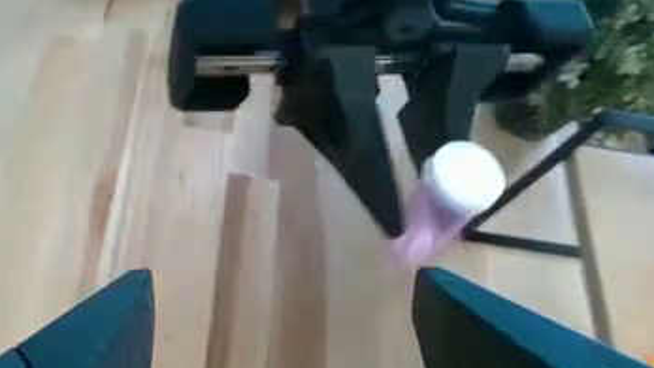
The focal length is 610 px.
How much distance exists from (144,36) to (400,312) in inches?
12.98

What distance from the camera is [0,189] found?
440mm

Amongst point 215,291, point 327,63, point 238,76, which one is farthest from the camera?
point 215,291

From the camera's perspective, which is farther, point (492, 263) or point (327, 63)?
point (492, 263)

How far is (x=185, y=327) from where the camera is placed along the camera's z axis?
434 mm

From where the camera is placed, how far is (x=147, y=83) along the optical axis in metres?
0.523

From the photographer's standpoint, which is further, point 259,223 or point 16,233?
point 259,223

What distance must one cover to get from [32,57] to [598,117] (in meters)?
0.436

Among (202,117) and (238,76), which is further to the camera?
(202,117)

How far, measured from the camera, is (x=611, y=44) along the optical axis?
0.450m

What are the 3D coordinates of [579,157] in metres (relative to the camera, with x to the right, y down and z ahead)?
(0.156, -0.017, 0.411)

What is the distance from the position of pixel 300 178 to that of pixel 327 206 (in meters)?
0.033

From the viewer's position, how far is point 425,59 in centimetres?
28.3

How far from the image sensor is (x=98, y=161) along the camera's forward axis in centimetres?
47.5

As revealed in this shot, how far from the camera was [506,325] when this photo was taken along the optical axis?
0.084 metres

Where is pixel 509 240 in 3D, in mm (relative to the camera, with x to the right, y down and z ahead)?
(153, 48, 549)

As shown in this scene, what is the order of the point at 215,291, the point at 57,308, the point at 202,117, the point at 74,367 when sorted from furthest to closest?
1. the point at 202,117
2. the point at 215,291
3. the point at 57,308
4. the point at 74,367

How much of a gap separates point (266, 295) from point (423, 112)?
231mm

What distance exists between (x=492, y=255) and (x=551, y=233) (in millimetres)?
64

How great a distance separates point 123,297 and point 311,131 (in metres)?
0.193

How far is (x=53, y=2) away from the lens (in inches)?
21.13

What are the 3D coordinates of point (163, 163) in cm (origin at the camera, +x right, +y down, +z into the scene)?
(-13.5, -1.7, 49.1)

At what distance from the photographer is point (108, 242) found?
17.57 inches
